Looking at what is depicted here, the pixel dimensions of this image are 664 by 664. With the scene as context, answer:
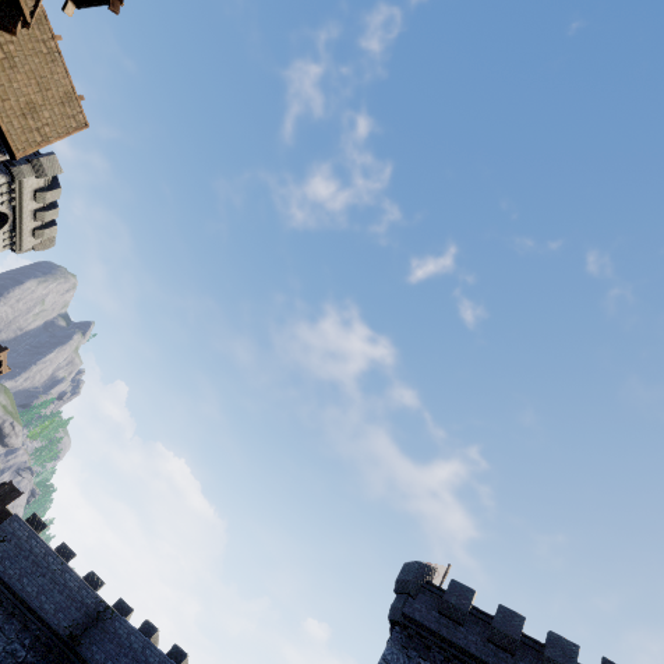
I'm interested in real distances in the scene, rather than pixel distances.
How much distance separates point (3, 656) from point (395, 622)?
22045mm

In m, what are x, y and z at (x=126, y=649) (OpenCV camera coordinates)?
(-11.75, 18.49, 26.06)

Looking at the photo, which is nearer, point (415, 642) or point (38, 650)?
point (415, 642)

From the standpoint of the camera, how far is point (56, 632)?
26594 millimetres

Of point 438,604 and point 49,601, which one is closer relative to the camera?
point 438,604

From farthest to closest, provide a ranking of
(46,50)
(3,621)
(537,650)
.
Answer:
(3,621) → (537,650) → (46,50)

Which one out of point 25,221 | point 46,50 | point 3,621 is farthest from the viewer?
point 25,221

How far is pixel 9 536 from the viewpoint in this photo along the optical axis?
27.5m

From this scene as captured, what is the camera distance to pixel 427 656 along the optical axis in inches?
829

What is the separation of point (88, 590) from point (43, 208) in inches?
1146

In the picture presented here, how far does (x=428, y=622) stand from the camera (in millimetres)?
21957

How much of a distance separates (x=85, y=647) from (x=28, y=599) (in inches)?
173

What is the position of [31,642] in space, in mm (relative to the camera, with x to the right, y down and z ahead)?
(-17092, 17929, 26189)

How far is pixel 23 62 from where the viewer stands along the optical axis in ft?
39.2

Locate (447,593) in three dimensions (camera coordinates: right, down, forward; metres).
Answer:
(6.17, 13.73, 22.53)

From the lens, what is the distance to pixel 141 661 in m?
25.4

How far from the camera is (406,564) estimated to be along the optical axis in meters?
24.8

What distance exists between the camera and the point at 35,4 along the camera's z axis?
870cm

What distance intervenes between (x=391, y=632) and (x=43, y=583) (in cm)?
2079

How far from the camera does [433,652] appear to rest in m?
21.3

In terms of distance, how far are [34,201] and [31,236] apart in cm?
477

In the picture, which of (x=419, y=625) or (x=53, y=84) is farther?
(x=419, y=625)

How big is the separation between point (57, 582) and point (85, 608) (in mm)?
2346
